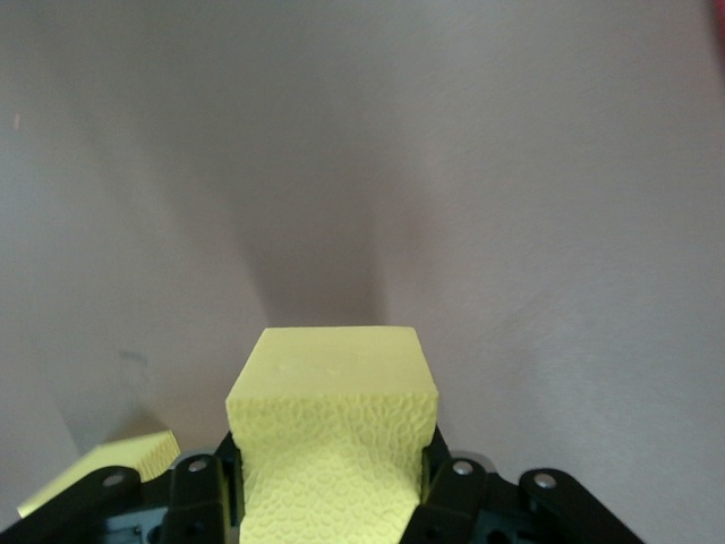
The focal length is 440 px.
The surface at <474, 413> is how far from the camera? Approx. 247 millimetres.
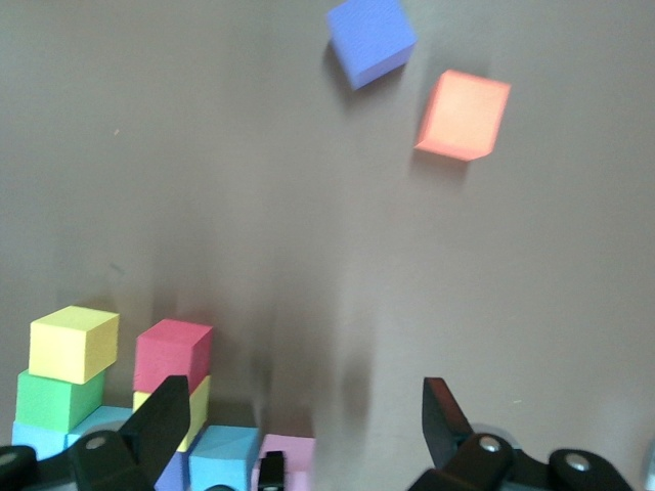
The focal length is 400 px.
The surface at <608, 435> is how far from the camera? Approx. 460 millimetres.
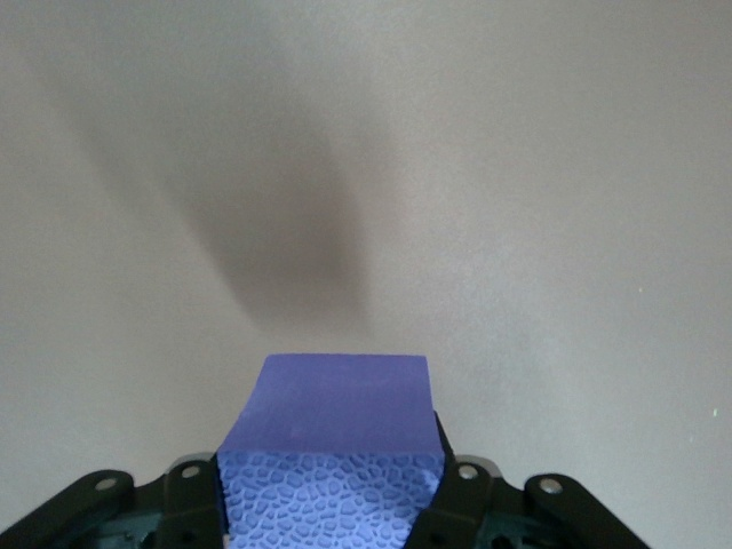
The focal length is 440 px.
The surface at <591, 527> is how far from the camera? Approx. 93 millimetres.
